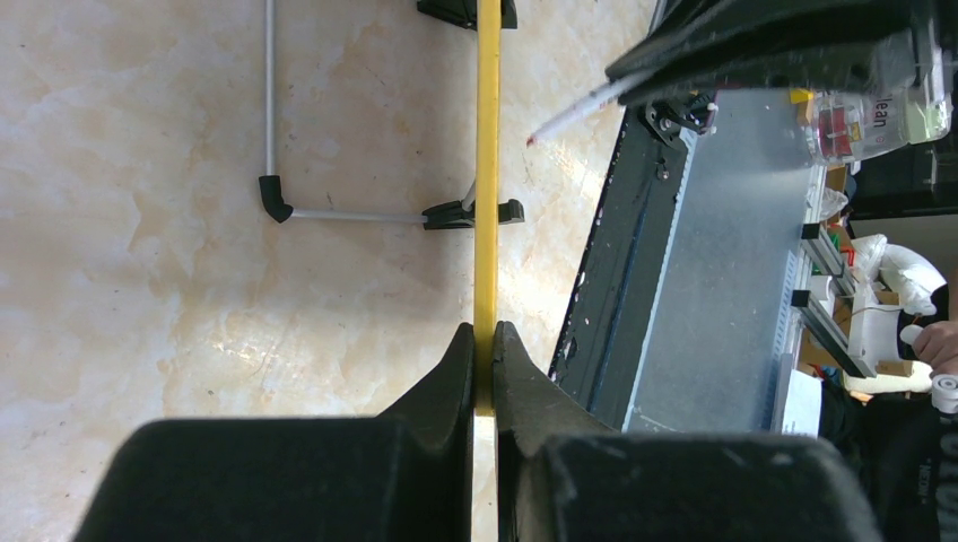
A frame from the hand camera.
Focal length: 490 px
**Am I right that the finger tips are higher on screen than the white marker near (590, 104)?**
no

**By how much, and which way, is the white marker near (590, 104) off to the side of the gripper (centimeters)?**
right by 5.4 cm

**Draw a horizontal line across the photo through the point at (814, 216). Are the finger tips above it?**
no

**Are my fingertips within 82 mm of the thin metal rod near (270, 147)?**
no

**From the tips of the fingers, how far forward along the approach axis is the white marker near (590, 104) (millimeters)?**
152 mm

